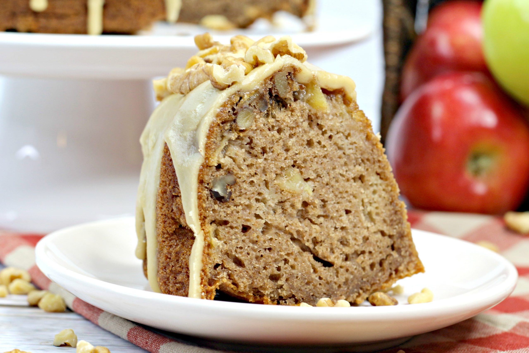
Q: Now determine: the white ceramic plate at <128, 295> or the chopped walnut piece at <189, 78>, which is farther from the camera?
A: The chopped walnut piece
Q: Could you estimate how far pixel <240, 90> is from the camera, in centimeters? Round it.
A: 36 centimeters
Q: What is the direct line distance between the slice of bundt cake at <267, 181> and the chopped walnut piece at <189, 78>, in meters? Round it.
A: 0.05 meters
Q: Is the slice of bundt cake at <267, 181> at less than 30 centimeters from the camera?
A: No
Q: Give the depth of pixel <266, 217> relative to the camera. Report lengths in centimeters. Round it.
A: 37 centimeters
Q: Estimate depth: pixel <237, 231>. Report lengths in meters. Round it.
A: 0.37 meters
